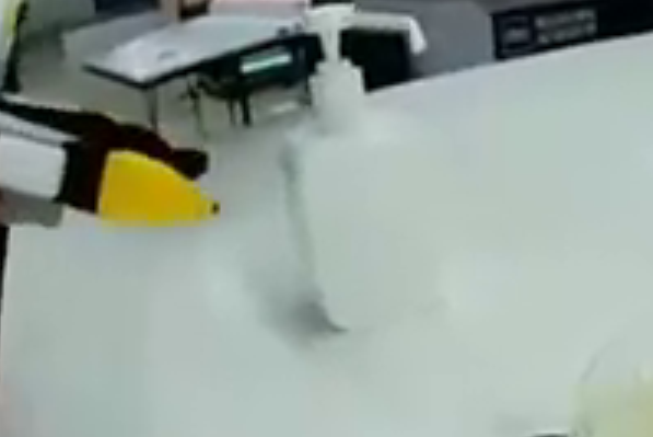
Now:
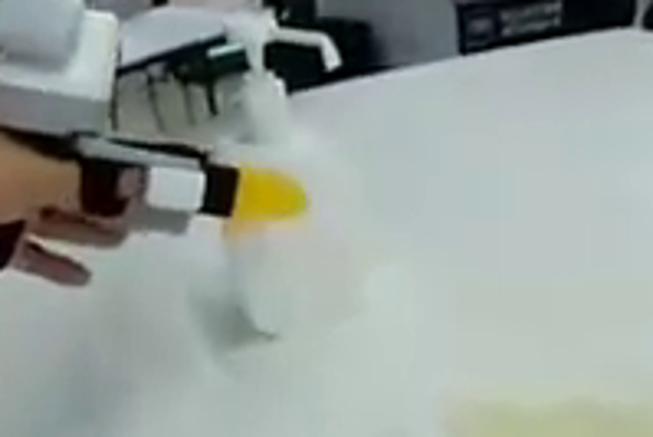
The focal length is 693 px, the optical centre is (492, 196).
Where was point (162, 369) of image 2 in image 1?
[232, 367]
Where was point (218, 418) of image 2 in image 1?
[296, 414]
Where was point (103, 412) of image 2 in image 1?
[171, 411]
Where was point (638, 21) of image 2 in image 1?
out of view
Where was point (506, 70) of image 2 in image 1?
[560, 70]
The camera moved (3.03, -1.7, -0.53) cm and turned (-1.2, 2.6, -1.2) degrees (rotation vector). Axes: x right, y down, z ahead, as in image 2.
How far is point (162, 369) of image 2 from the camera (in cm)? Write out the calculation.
In image 1: (232, 367)
Lens distortion: too large to triangulate
Depth ≈ 39.8 cm
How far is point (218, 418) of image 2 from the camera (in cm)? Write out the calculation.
In image 1: (296, 414)
Lens distortion: too large to triangulate
Depth ≈ 35.8 cm
